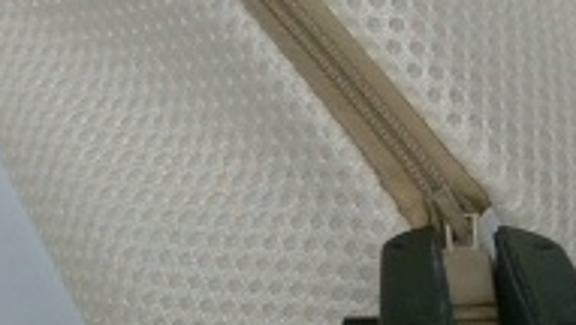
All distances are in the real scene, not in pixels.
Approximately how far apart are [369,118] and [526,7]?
0.154 ft

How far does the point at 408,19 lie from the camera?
11.0 cm

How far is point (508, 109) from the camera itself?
108mm

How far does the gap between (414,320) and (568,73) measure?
0.07 meters

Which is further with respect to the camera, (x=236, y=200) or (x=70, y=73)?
(x=70, y=73)

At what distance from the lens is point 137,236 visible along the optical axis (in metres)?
0.12

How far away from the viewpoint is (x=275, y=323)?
0.342 feet

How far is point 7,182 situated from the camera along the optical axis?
18.8 cm

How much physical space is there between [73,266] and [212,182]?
0.127 ft

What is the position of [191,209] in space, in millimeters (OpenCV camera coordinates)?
(-16, 8, 120)

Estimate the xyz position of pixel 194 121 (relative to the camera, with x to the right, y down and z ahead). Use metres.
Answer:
(-0.016, -0.007, 0.127)

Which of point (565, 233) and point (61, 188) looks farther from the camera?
point (61, 188)

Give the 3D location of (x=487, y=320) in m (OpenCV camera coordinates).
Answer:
(0.027, 0.022, 0.085)

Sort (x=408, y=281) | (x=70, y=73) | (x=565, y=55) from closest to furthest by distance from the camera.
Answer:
(x=408, y=281) < (x=565, y=55) < (x=70, y=73)

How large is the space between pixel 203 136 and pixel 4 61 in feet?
0.21

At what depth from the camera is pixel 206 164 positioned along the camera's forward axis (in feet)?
0.40

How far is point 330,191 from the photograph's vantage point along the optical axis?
4.09 inches

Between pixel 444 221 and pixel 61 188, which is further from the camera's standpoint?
pixel 61 188

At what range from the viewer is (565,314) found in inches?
2.76

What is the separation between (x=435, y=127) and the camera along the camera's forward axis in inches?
4.05

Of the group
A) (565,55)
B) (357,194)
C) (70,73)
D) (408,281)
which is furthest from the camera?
(70,73)

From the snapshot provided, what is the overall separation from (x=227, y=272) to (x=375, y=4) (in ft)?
0.17

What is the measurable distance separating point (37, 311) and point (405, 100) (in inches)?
4.52
